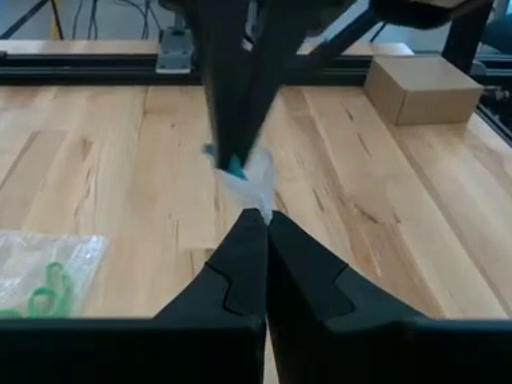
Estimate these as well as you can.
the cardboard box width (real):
5.8 in
